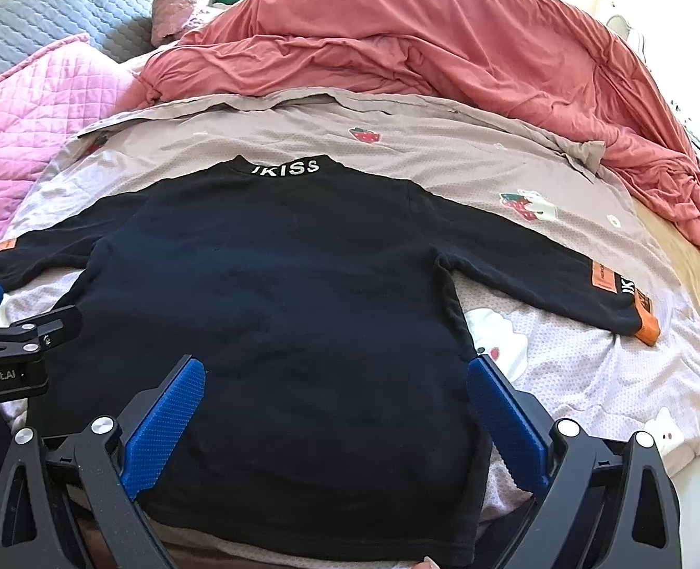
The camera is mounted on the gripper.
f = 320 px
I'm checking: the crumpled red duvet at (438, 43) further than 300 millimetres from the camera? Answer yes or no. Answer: Yes.
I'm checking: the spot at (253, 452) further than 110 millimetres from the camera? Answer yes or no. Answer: Yes.
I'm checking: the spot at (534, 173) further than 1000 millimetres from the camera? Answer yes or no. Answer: No.
